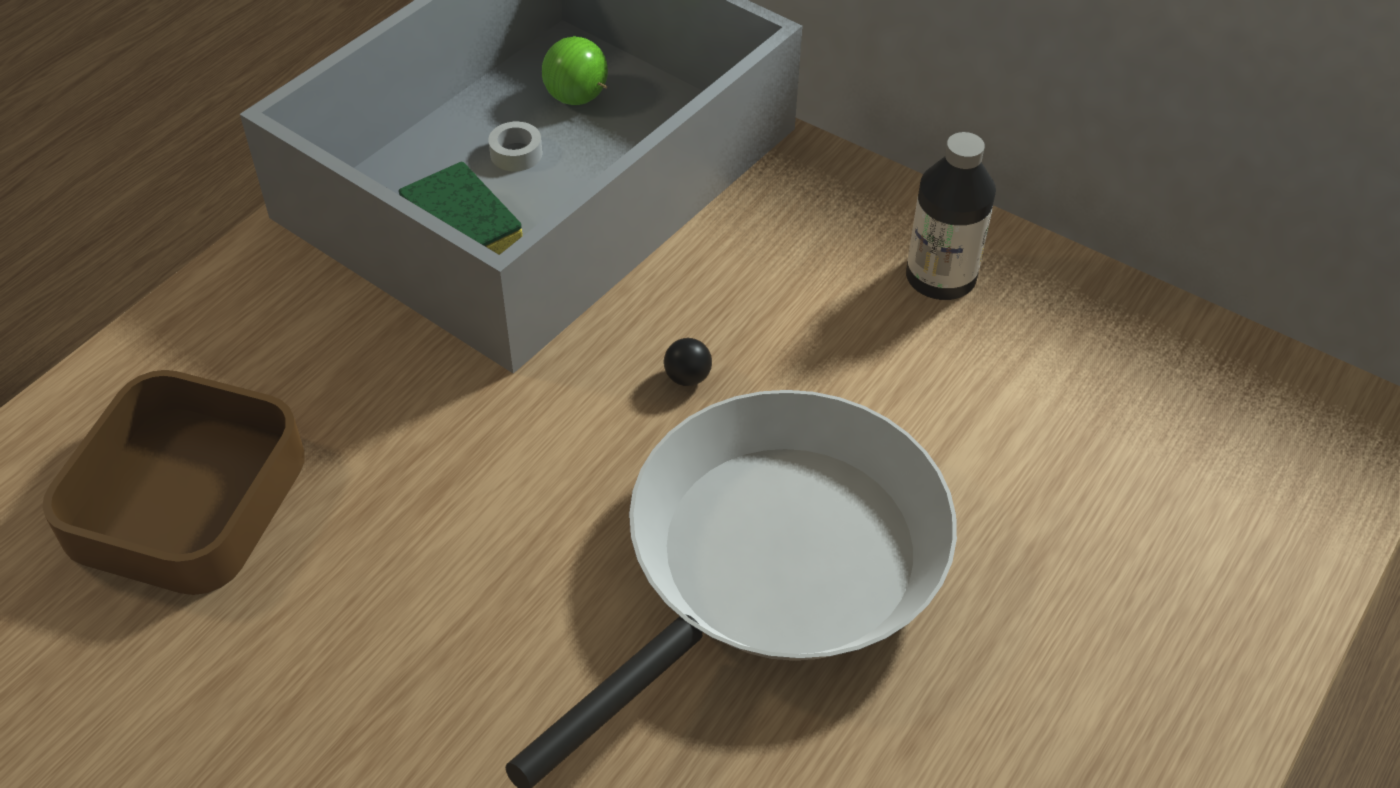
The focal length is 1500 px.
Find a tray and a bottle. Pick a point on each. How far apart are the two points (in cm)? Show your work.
Tray: at (176, 481), depth ≈ 117.0 cm
Bottle: at (951, 221), depth ≈ 123.8 cm
Offset across the image ≈ 64.9 cm
Depth offset = 123.8 - 117.0 = 6.8 cm
Total distance = √(offset across the image² + depth offset²) = √(64.9² + 6.8²) = 65.3 cm
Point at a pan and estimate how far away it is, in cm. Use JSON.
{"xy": [773, 542], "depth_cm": 113.7}
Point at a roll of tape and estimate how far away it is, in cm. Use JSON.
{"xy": [515, 136], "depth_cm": 142.5}
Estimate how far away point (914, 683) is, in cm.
106.6
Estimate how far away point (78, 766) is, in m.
1.018
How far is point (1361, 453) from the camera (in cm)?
120.4
